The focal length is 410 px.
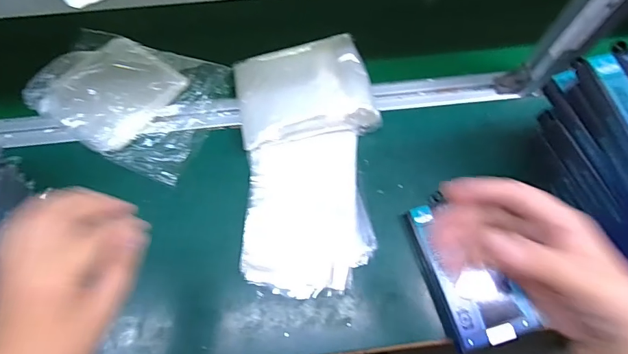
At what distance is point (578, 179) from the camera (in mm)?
415

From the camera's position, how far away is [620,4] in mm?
423

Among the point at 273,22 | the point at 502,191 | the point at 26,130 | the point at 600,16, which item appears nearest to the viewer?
the point at 502,191

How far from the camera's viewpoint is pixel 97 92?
0.54 m

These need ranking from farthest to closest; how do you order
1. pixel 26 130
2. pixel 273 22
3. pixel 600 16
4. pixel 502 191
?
1. pixel 273 22
2. pixel 26 130
3. pixel 600 16
4. pixel 502 191

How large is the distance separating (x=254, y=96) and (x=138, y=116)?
0.15 metres

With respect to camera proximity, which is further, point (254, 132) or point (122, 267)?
point (254, 132)

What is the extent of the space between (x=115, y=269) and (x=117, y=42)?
1.329 ft

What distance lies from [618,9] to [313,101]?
1.121 feet

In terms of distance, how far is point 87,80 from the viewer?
1.763 feet

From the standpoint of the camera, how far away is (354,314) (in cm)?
47.1

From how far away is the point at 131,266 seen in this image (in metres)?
0.30

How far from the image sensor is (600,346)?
10.42 inches

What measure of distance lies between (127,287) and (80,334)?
4.1 centimetres

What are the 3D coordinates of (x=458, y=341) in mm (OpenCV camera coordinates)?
(157, 180, 448)

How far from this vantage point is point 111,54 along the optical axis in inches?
22.44

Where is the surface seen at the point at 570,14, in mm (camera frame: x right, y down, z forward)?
(293, -185, 469)

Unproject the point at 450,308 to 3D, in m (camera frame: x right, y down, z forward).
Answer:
(0.153, 0.147, 0.461)

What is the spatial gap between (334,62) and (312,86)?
0.150 ft

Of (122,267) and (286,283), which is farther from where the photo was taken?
(286,283)

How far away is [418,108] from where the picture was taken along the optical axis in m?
0.56

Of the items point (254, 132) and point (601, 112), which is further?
point (254, 132)

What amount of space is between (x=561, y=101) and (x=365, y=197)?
0.23m
